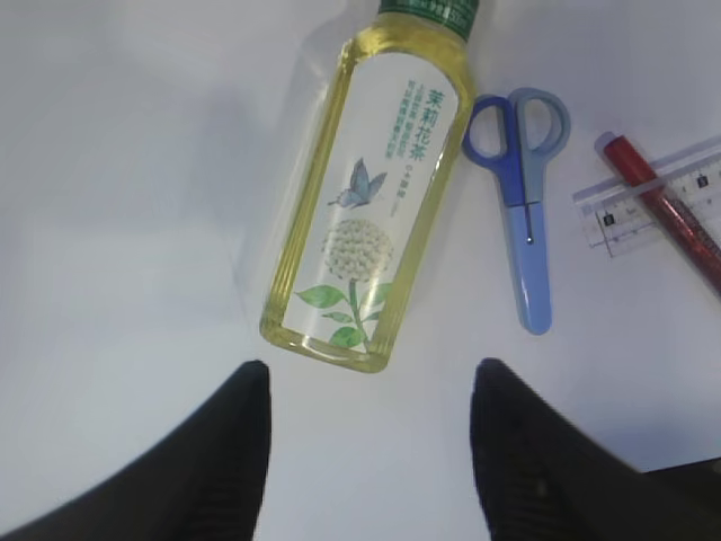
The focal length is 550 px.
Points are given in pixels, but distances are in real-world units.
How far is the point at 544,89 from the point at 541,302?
0.11 metres

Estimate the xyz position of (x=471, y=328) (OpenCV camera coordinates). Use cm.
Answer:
(5.8, 4.0, 29.2)

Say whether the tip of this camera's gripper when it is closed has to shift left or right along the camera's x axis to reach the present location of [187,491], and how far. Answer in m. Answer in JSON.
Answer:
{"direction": "left", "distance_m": 0.025}

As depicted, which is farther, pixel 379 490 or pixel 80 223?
pixel 379 490

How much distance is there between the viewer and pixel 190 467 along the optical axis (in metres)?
0.08

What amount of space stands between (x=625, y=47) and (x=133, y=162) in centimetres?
25.0

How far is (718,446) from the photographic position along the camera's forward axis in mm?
307

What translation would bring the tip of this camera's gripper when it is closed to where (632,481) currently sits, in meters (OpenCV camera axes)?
(0.034, -0.001, -0.045)

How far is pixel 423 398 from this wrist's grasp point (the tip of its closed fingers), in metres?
0.18

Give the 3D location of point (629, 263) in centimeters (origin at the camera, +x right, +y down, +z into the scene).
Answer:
(14.0, 0.6, 29.1)

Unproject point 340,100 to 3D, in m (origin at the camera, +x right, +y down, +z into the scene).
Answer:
(-0.008, -0.060, 0.221)

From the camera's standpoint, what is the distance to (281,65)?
0.27 m

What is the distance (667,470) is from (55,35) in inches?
15.23

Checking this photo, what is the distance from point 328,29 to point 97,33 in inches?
4.31

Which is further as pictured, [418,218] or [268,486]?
[268,486]

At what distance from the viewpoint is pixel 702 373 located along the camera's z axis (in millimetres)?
301

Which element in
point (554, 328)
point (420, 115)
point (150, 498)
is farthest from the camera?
point (554, 328)

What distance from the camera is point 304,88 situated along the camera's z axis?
273 millimetres

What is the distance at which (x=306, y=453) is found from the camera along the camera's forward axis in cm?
29.5

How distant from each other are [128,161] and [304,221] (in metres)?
0.11

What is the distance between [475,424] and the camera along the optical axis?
114mm

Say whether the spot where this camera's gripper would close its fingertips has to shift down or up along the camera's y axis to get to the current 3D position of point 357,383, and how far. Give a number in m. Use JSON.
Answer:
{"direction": "down", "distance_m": 0.038}

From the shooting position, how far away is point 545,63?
277mm

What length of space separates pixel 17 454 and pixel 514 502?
0.29 metres

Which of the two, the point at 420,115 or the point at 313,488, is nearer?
the point at 420,115

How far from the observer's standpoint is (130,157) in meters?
0.27

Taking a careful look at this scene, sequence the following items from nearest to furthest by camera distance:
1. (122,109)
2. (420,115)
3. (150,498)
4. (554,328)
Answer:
(150,498) → (420,115) → (122,109) → (554,328)
